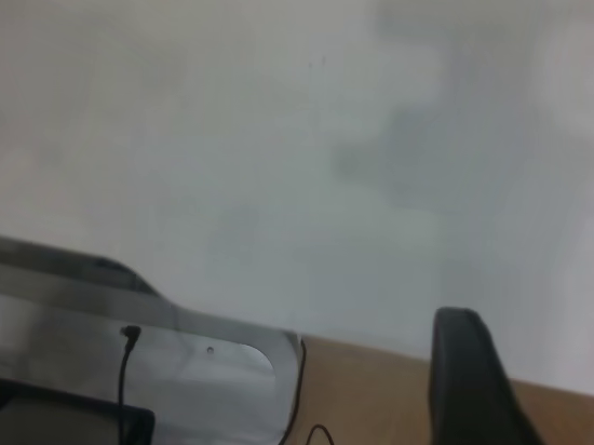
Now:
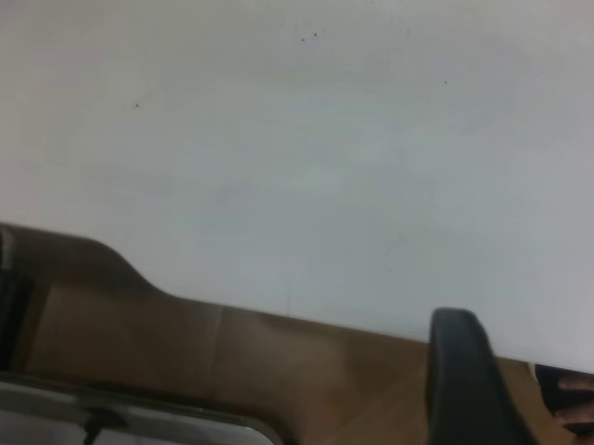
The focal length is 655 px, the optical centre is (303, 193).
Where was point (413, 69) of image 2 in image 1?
[425, 100]
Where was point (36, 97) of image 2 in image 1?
[38, 120]
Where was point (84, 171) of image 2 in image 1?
[95, 196]
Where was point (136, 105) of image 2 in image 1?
[139, 131]
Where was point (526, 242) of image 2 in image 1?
[518, 278]
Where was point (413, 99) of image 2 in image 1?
[422, 133]
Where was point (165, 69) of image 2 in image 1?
[166, 93]
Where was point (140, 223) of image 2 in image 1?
[152, 247]
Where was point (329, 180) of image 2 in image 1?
[332, 213]
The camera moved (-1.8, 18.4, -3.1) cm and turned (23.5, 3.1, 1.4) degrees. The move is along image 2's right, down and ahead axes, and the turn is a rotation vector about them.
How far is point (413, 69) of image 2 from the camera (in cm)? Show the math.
Same point in image 1: (425, 100)
Lens distortion: small
With the camera's turn undone = (425, 100) rotated by (-23.5, -3.1, -1.4) degrees = (392, 371)
Parallax in y = 371 − 69 = 302 px
Pixels from centre = 371 − 193 = 178 px
Depth = (focal length × move down − pixels from centre × move ahead) ÷ parallax = (655 × 18.4 − 178 × (-3.1)) ÷ 302 = (12052 − (-551.8)) ÷ 302 = 12603.8 ÷ 302 = 41.7 cm
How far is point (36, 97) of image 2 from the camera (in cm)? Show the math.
Same point in image 1: (38, 120)
Lens distortion: small
With the camera's turn undone = (38, 120) rotated by (-23.5, -3.1, -1.4) degrees = (-15, 404)
Parallax in y = 404 − 97 = 307 px
Pixels from centre = 404 − 193 = 211 px
Depth = (focal length × move down − pixels from centre × move ahead) ÷ parallax = (655 × 18.4 − 211 × (-3.1)) ÷ 307 = (12052 − (-654.1)) ÷ 307 = 12706.1 ÷ 307 = 41.4 cm
